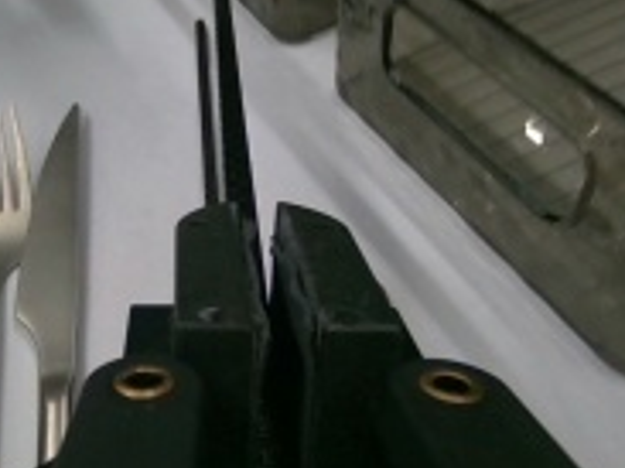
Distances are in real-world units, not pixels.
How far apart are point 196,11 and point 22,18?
0.276 feet

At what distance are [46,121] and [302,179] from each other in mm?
109

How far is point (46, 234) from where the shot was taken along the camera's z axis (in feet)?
0.81

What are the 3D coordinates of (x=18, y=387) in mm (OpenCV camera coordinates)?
(-88, 47, 214)

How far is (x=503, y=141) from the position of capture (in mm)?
277

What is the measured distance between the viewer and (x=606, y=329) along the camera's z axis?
0.22m

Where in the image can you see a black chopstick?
(230,121)

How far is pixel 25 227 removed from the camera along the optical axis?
0.25 metres

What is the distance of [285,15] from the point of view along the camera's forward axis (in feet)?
1.00

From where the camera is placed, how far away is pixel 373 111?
10.81 inches

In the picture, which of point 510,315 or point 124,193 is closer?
point 510,315

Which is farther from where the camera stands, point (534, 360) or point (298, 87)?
point (298, 87)

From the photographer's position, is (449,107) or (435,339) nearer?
(435,339)

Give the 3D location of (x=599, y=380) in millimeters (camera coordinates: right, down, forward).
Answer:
(77, 40, 220)

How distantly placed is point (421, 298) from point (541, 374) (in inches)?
1.52

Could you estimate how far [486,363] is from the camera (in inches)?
8.75

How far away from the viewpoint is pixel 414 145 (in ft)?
0.85

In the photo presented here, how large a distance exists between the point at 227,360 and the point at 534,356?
17.2 centimetres
